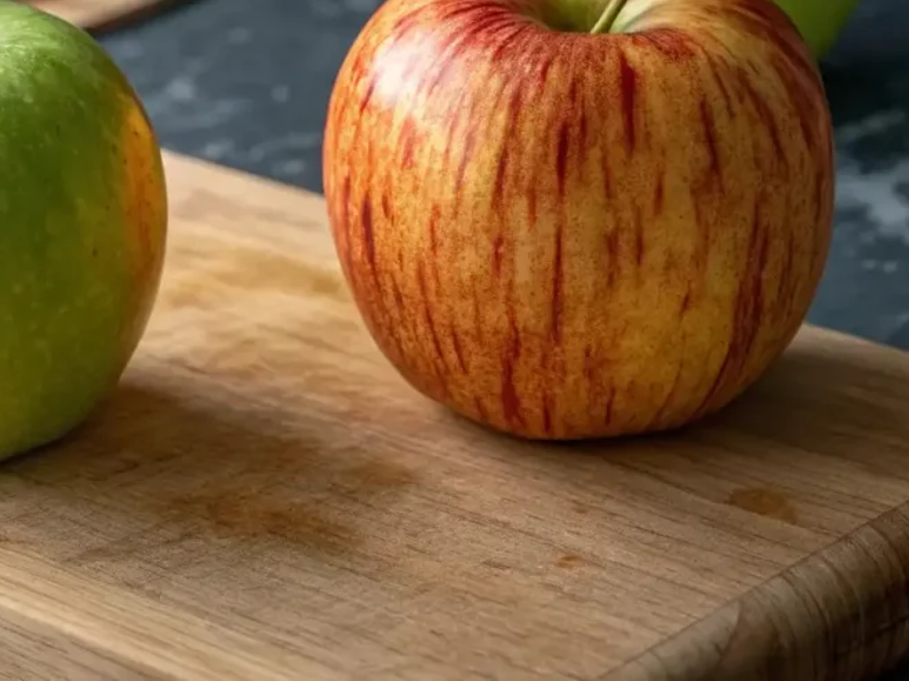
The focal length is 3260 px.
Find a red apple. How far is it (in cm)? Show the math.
Location: (582, 186)
Edge pixels: (328, 144), (828, 228)
Span in pixels = sqrt((828 - 328)^2 + (228 - 144)^2) = 507 px
Actual span ≈ 8.1 cm
Depth = focal length * actual span / span in pixels = 3260 * 8.1 / 507 = 52.1 cm
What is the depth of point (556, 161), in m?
0.507
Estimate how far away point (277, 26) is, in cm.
76.9
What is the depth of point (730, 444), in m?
0.537
